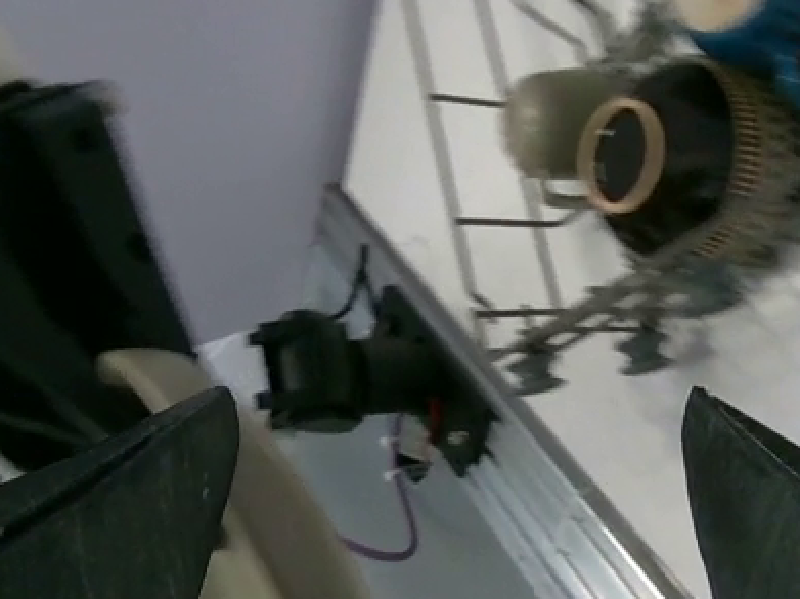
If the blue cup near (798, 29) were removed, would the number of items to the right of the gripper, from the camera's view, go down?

yes

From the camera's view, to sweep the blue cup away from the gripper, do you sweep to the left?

no

